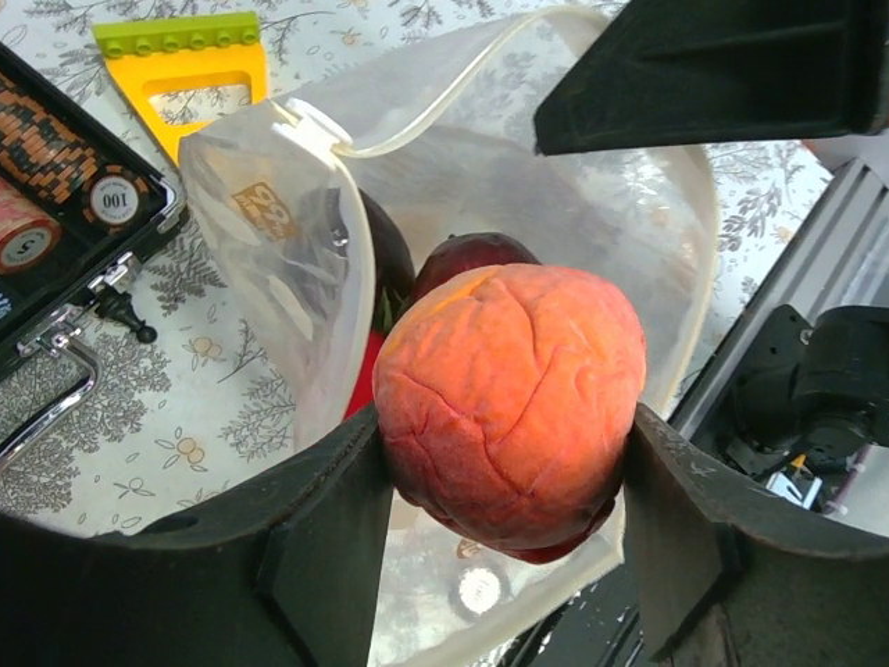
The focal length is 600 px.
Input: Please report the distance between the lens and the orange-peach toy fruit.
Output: 0.110 metres.
